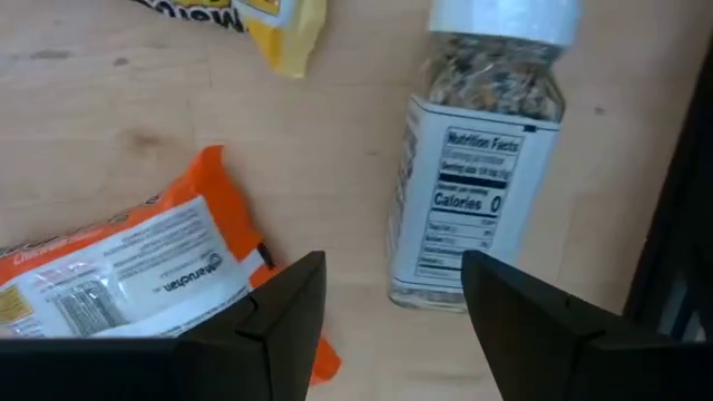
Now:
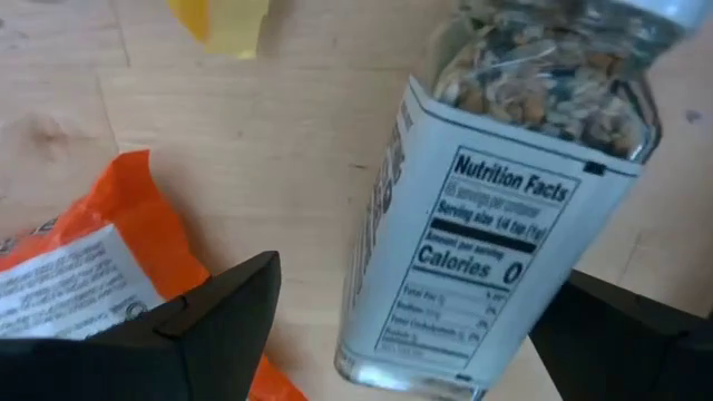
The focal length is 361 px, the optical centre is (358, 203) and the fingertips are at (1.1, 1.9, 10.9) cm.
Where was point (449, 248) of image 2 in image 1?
[453, 192]
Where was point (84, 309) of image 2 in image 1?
[182, 255]
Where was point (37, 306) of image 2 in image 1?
[150, 253]
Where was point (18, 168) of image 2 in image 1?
[124, 164]
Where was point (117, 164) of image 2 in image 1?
[202, 154]
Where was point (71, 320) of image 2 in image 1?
[173, 263]
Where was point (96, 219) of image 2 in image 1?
[191, 191]
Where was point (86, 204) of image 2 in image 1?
[184, 181]
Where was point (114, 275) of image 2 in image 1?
[202, 231]
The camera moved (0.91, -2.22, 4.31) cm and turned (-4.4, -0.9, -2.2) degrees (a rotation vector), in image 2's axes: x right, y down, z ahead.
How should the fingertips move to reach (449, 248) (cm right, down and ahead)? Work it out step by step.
In image 1: (453, 192)
Lens distortion: small
With the camera's turn undone = (453, 192) rotated by (4.4, 0.9, 2.2) degrees = (460, 168)
Disparity in y = 168 - 248 = -80 px
Pixels from centre = 168 - 203 = -35 px
Depth = (focal length * move down - pixels from centre * move ahead) / disparity = (361 * (-2.22) - (-35) * 4.31) / (-80) = (-801.42 - (-150.85)) / (-80) = -650.57 / (-80) = 8.1 cm
Right of the camera = (x - centre x) * depth / focal length = (449 - 358) * 8.1 / 361 = 2.0 cm
Down from the camera = (y - centre y) * depth / focal length = (248 - 203) * 8.1 / 361 = 1.0 cm
Offset = (right, down, depth) - fingertips = (2.0, 1.0, 8.1) - (1.1, 1.9, 10.9) = (0.9, -0.9, -2.8) cm
Is that point where the fingertips would close? maybe
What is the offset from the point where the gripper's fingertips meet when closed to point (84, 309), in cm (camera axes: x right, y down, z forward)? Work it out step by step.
In image 1: (182, 255)
Lens distortion: small
With the camera's turn undone = (182, 255) rotated by (4.4, 0.9, 2.2) degrees = (189, 220)
Disparity in x = 189 - 84 = 105 px
Pixels from centre = 189 - 358 = -169 px
Depth = (focal length * move right - pixels from centre * move ahead) / disparity = (361 * 0.91 - (-169) * 4.31) / 105 = (328.51 - (-728.39)) / 105 = 1056.9 / 105 = 10.1 cm
Right of the camera = (x - centre x) * depth / focal length = (84 - 358) * 10.1 / 361 = -7.7 cm
Down from the camera = (y - centre y) * depth / focal length = (309 - 203) * 10.1 / 361 = 3.0 cm
Offset = (right, down, depth) - fingertips = (-7.7, 3.0, 10.1) - (1.1, 1.9, 10.9) = (-8.8, 1.1, -0.8) cm
Is that point where the fingertips would close? no
